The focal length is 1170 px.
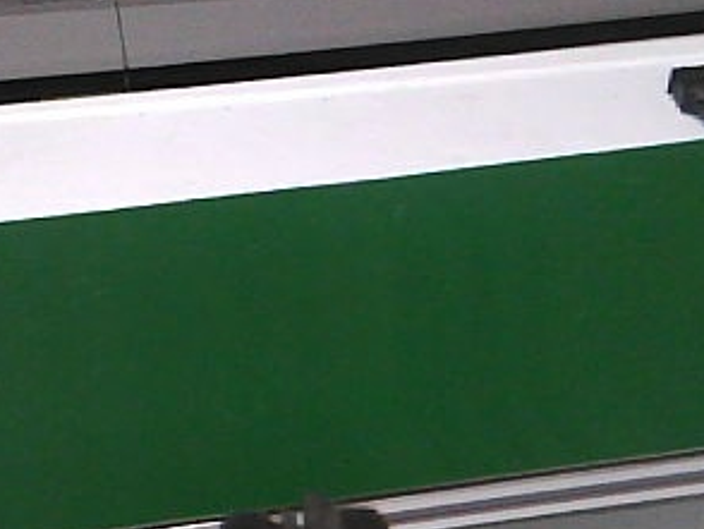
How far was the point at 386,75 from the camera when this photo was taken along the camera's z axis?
0.639 metres

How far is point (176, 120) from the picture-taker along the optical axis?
0.608 metres

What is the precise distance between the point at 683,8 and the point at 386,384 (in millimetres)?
372

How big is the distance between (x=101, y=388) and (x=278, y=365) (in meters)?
0.059

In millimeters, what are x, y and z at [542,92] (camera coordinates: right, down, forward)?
(100, -90, 628)

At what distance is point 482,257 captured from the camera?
43.0 centimetres

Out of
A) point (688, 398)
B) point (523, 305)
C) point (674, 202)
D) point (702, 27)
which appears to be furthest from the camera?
point (702, 27)

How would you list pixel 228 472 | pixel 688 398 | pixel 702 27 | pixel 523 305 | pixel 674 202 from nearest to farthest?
pixel 228 472
pixel 688 398
pixel 523 305
pixel 674 202
pixel 702 27

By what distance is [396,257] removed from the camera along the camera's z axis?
16.91 inches

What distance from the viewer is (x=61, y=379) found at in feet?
1.264

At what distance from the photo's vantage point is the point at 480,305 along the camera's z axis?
1.351 feet

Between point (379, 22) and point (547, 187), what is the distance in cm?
21.1

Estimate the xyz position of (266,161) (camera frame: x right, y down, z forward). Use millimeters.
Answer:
(-42, -51, 584)

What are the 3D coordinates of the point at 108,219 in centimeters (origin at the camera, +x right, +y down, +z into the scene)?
(-9.2, -1.7, 44.3)

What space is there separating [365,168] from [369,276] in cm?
16.8

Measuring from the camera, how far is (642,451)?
367 mm

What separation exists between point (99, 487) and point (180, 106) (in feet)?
1.001

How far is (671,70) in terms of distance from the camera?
626 mm

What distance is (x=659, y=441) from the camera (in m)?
0.369

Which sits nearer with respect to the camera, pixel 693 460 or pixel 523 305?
pixel 693 460

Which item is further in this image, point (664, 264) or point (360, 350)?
point (664, 264)

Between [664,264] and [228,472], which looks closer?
[228,472]

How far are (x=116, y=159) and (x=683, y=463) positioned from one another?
0.330 metres
